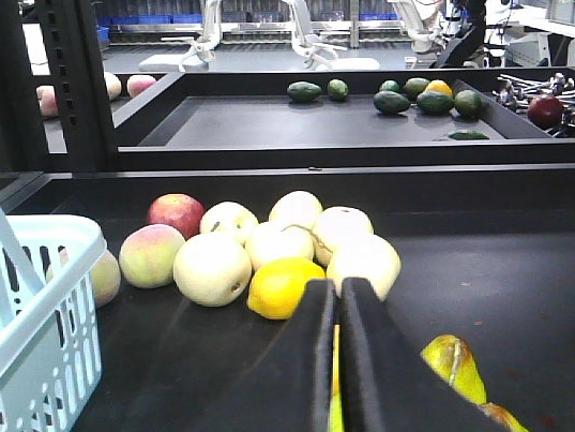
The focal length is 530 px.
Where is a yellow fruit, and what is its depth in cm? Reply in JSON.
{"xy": [277, 284], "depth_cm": 56.5}
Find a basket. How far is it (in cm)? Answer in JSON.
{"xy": [47, 354], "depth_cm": 39.4}
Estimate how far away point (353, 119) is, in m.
1.348
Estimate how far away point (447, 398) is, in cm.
7.3
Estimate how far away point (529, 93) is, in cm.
146.9
